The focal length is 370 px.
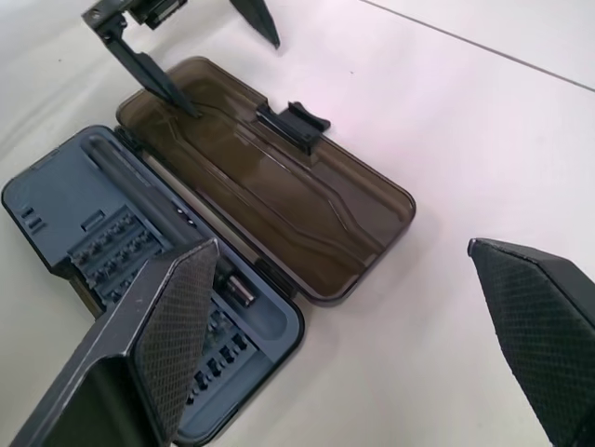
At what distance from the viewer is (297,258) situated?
20.2 centimetres

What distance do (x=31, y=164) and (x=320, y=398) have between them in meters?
0.246

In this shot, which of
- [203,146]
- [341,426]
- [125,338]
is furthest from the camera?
[203,146]

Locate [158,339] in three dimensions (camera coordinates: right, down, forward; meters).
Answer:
(-0.023, 0.020, 0.063)

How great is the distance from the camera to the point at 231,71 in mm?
277

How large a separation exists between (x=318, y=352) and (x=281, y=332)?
2.2 cm

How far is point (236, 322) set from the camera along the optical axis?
18.1cm

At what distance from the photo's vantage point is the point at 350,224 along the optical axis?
207 mm

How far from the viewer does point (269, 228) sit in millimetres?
211

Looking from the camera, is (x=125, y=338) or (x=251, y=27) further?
(x=251, y=27)

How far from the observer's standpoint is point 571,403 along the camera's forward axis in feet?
0.207

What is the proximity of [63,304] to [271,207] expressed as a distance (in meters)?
0.130

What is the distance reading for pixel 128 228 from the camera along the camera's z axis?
208 mm

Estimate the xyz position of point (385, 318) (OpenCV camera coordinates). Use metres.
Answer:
(0.047, 0.048, 0.186)

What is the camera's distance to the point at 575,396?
0.062 meters

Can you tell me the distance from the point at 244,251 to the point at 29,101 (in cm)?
22.8

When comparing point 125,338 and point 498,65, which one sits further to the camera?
point 498,65

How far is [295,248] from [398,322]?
0.218ft

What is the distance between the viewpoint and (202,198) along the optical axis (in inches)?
8.88

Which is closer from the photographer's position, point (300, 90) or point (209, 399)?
point (209, 399)

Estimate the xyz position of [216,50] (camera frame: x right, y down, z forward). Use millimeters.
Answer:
(-61, -137, 290)

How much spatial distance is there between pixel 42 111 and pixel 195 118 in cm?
13.1

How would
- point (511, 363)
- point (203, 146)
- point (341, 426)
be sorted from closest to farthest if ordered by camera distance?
point (511, 363)
point (341, 426)
point (203, 146)
